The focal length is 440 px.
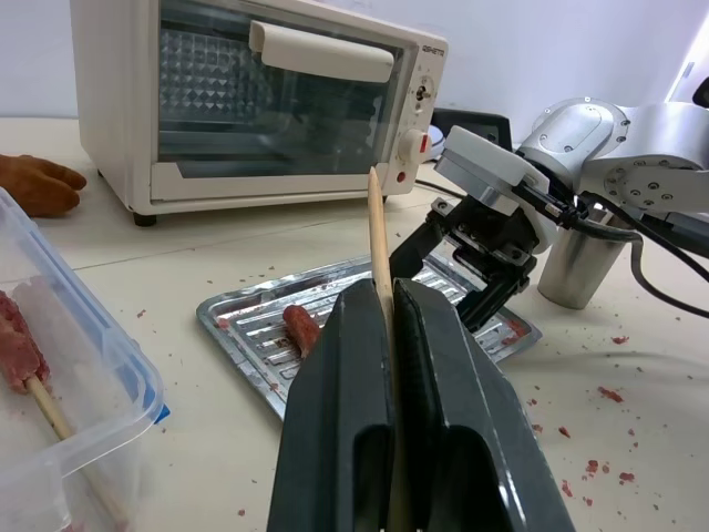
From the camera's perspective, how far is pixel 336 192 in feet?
1.54

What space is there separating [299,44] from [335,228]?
18.2 centimetres

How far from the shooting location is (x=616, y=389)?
0.31 metres

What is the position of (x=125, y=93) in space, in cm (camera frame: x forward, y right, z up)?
(31.9, -16.9, 13.4)

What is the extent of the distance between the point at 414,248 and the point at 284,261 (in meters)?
0.12

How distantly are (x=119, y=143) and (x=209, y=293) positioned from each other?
157 millimetres

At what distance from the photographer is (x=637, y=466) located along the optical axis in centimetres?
24.7

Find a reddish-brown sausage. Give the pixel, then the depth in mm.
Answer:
(299, 325), 272 mm

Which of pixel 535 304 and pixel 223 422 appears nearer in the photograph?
pixel 223 422

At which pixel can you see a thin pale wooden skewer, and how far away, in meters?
[378,238], 0.126 meters

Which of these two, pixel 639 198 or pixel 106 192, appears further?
pixel 106 192

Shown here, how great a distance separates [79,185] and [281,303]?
23.7 centimetres

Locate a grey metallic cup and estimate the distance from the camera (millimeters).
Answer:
[578,257], 381 millimeters

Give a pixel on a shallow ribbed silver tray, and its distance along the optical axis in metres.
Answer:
(249, 324), 0.283 metres

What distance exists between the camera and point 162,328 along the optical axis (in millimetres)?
267

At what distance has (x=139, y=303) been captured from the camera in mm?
285

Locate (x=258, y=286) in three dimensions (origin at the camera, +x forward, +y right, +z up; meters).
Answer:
(0.316, -0.068, -0.012)

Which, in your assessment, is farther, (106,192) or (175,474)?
(106,192)

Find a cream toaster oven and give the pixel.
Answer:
(243, 105)

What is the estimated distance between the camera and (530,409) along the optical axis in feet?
0.89

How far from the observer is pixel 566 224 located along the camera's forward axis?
0.843 ft

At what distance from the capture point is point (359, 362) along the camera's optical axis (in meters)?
0.07
